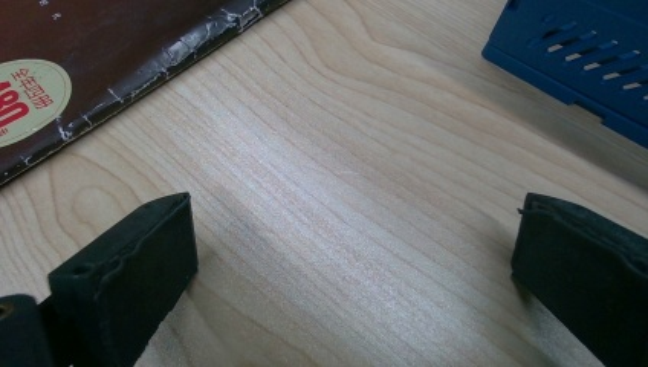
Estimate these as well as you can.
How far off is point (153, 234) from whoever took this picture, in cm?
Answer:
6.6
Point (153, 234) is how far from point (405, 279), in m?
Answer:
0.066
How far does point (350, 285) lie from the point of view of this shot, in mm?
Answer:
94
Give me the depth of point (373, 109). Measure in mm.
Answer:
122
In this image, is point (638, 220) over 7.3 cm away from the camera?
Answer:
yes
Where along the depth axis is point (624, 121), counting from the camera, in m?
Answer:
0.113
